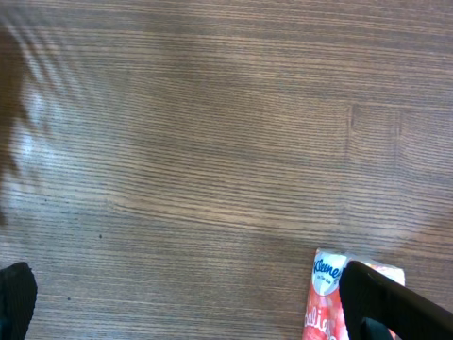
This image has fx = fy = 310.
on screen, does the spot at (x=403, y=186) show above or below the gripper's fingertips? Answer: Above.
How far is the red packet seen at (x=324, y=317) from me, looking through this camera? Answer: Approximately 17.4 centimeters.
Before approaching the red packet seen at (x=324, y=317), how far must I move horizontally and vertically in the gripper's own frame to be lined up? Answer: Right: 7.8 centimeters; down: 8.0 centimeters.
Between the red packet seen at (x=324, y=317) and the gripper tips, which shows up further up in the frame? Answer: The gripper tips.
